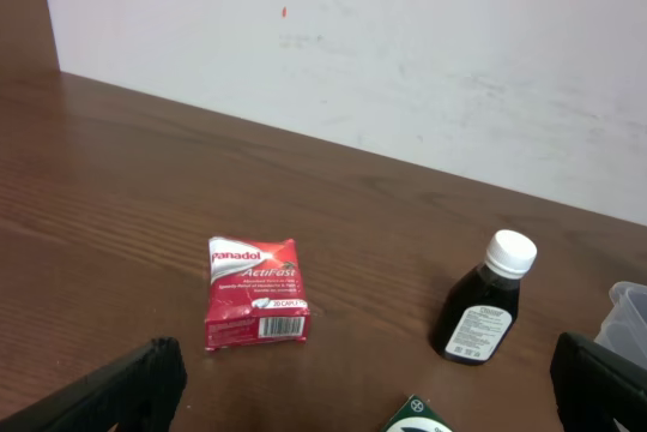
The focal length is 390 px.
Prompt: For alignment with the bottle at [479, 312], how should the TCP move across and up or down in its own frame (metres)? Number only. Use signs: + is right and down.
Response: 0.086, 0.111

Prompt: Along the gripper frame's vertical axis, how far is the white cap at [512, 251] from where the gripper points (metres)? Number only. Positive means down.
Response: 0.060

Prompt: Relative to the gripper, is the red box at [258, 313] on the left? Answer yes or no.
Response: yes

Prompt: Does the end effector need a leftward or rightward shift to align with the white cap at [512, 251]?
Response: right

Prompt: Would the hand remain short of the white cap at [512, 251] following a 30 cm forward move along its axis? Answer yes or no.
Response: no

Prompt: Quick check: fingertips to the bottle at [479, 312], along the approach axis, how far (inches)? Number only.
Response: 5.8

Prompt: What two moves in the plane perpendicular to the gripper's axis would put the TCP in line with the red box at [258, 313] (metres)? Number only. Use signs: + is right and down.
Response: -0.068, 0.104

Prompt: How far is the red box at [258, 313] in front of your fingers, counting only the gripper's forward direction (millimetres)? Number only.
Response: 138

